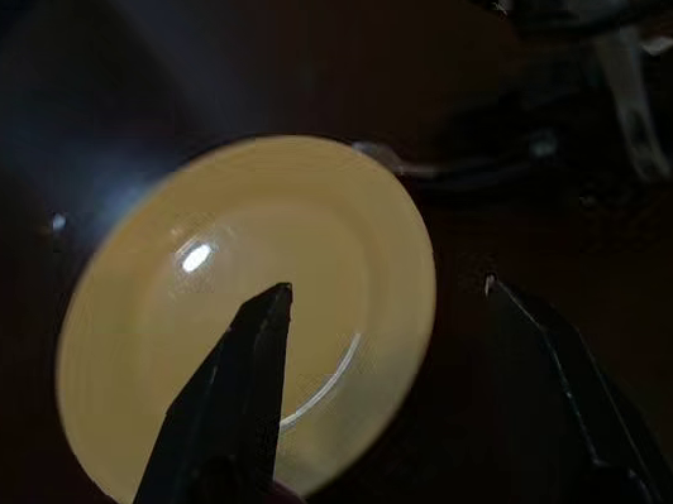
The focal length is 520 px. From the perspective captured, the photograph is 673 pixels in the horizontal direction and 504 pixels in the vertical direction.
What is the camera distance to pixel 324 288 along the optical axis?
9.74 inches

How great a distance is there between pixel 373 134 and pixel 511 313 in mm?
226

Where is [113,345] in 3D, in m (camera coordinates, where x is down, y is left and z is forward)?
(0.049, 0.116, 0.269)

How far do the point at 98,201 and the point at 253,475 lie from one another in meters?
0.34

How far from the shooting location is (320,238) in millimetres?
258

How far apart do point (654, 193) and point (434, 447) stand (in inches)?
5.47

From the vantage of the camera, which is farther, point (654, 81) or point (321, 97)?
point (321, 97)

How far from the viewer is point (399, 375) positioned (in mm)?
200

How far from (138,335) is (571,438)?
0.807 feet

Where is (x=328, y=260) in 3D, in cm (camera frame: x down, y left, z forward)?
(0.4, 0.4, 25.2)

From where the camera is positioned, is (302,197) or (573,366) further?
(302,197)

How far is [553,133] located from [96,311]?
24.2cm

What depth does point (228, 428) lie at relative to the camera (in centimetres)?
7.1

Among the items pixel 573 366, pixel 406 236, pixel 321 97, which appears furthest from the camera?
pixel 321 97

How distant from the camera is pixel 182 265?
28.6 cm

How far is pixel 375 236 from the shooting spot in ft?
0.78

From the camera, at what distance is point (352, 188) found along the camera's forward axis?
25.1cm

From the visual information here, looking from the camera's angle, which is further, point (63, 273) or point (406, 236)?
point (63, 273)

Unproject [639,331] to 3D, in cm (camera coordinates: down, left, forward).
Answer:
(3.1, -11.7, 19.7)

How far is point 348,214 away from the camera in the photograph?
250 millimetres

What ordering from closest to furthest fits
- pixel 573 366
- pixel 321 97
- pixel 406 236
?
pixel 573 366, pixel 406 236, pixel 321 97

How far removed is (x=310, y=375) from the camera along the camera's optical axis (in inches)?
8.98

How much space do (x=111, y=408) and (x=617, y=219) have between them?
0.25m
